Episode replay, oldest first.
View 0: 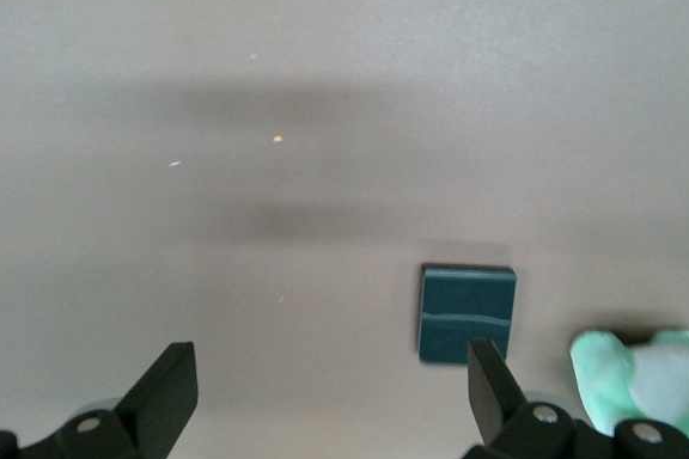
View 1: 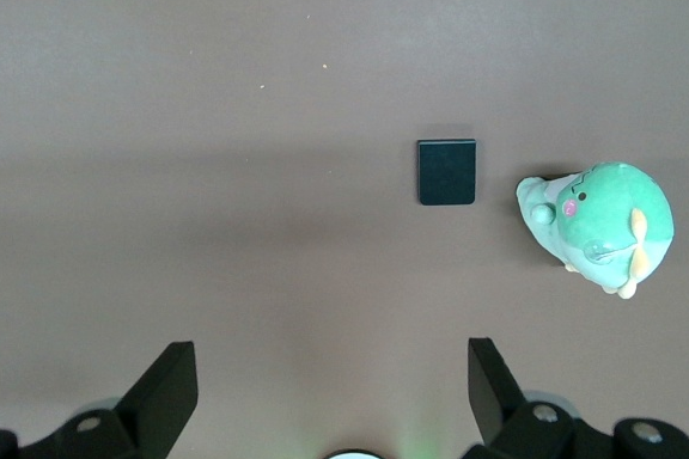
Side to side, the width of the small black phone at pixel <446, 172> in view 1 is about 7.4 centimeters.
